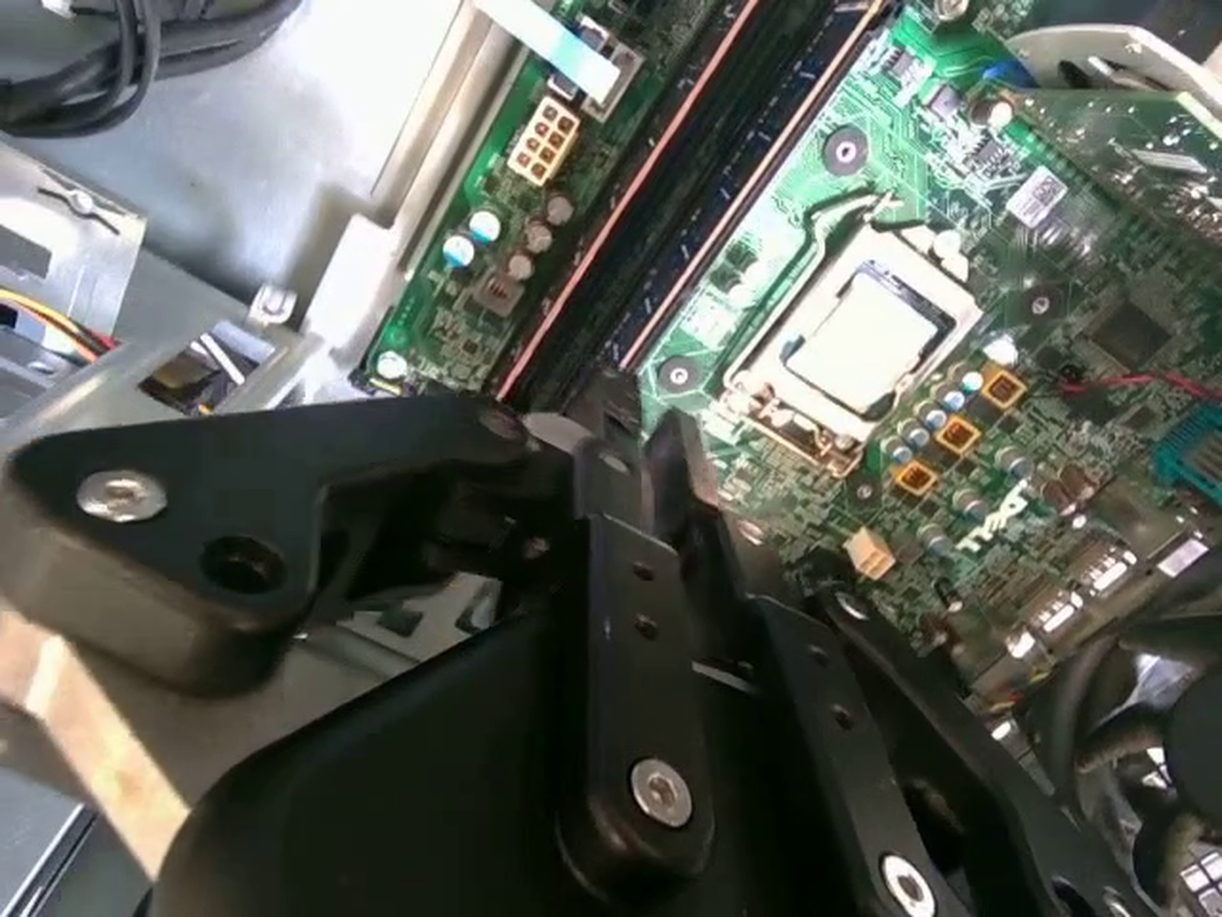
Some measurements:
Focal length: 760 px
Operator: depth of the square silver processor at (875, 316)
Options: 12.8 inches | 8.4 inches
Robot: 8.4 inches
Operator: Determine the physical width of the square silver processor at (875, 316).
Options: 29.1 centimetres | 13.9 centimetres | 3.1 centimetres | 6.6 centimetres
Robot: 6.6 centimetres
